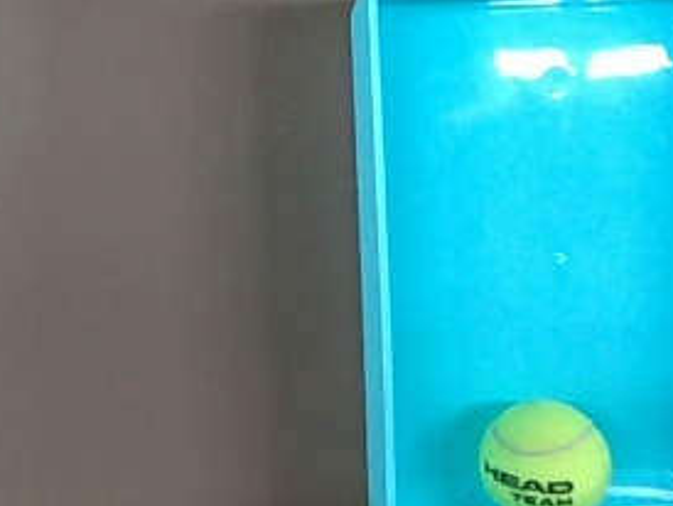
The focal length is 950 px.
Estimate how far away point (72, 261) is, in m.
0.53
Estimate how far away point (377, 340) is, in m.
0.46
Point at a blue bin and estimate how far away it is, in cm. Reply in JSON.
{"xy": [374, 281], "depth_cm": 45.7}
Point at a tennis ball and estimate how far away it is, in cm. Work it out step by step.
Location: (544, 465)
Endpoints: (480, 464), (610, 464)
Apparent span = 610 - 480 = 130 px
Actual span ≈ 6.5 cm
Distance = focal length × actual span / apparent span = 950 × 6.5 / 130 = 47.5 cm
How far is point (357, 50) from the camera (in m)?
0.49
